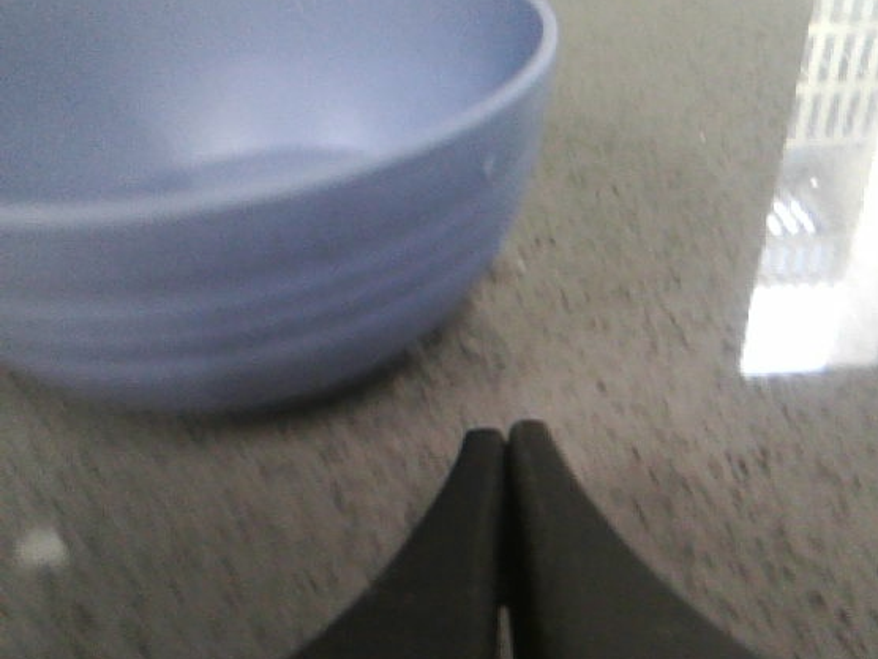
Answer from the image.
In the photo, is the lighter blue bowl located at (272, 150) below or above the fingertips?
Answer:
above
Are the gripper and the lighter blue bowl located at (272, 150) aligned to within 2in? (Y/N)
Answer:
N
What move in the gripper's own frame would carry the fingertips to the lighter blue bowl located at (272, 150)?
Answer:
left: 2.9in; up: 0.8in; forward: 5.8in
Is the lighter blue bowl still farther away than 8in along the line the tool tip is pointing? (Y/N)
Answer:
N
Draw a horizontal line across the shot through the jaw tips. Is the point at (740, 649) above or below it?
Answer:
below
